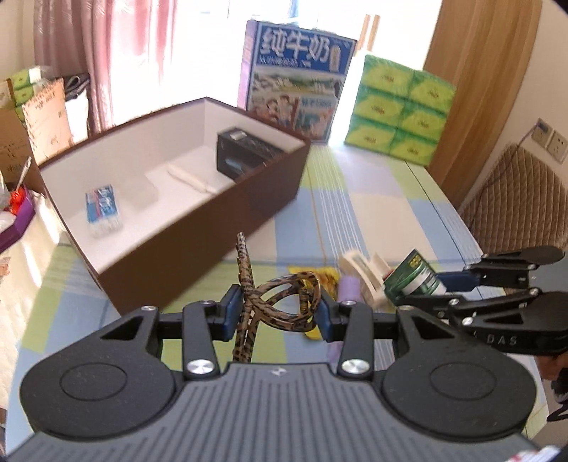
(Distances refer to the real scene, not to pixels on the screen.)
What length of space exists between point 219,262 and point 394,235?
304 millimetres

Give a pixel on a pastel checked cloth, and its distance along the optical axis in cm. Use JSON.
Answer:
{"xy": [383, 213], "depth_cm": 48.5}

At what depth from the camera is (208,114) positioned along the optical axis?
48.4 cm

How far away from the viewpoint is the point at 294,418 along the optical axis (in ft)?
0.144

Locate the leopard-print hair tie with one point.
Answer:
[275,302]

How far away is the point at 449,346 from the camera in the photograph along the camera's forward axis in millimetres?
60

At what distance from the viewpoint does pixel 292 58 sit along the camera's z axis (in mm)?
452

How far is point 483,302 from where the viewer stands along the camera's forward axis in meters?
0.126

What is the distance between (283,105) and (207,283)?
40.4 cm

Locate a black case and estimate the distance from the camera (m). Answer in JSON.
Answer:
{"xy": [248, 154], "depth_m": 0.414}

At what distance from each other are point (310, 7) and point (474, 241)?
180.3 centimetres

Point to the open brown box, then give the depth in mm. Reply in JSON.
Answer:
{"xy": [212, 227], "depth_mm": 284}

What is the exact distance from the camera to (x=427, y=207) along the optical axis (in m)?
0.532

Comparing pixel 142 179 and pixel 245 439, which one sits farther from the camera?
pixel 142 179

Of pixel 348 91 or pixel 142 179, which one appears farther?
pixel 348 91

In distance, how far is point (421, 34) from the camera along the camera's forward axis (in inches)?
21.27

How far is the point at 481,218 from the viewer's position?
0.815m

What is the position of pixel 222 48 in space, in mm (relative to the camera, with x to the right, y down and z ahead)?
(-339, -1075, 1319)

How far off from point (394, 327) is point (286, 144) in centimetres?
37.0

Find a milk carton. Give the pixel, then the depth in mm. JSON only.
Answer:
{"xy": [298, 78], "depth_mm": 491}

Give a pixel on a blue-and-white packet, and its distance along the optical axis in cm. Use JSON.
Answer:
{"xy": [103, 210], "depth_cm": 32.9}

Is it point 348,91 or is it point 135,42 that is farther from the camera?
point 135,42

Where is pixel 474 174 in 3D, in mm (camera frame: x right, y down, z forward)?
(831, -218, 885)
